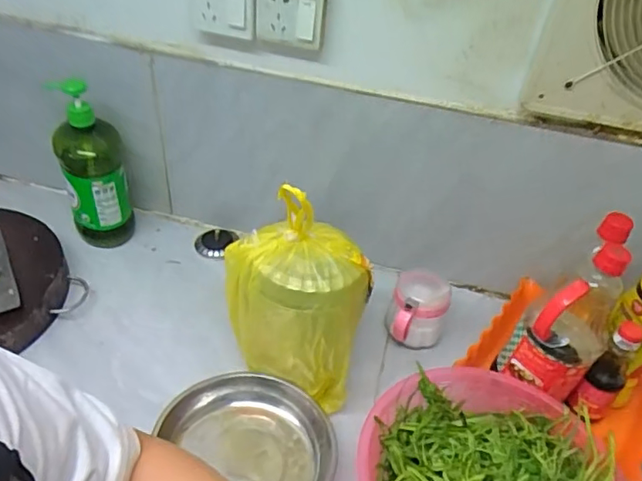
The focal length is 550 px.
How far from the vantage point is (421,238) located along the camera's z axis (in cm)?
89.9

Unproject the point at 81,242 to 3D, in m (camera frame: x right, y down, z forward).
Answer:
(-0.413, 0.003, 0.952)

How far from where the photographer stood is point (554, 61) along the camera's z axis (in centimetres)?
66.1

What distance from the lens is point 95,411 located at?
0.36 m

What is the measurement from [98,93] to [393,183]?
1.613ft

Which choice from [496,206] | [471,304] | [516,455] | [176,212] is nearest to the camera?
[516,455]

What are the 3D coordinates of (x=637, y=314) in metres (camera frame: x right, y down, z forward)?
(0.393, 0.092, 0.686)

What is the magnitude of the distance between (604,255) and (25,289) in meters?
0.77

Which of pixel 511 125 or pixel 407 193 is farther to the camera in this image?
pixel 407 193

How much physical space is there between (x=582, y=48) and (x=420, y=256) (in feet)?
1.31

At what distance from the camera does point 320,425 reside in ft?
2.22

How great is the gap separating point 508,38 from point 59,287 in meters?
0.73

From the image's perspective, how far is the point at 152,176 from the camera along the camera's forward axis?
0.97m

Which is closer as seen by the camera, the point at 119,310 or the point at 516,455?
the point at 516,455

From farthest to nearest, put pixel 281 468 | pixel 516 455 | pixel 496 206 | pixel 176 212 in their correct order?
pixel 176 212, pixel 496 206, pixel 281 468, pixel 516 455

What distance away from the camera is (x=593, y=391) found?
71.3 cm

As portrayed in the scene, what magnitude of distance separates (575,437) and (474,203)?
35.2 centimetres

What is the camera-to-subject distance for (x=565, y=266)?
33.64 inches

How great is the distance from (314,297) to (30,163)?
0.70m

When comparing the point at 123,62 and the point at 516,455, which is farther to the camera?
the point at 123,62

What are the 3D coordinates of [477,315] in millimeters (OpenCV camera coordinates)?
(254, 123, 900)

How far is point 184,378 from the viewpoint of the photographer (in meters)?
0.77

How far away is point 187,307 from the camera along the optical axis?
88.6 cm
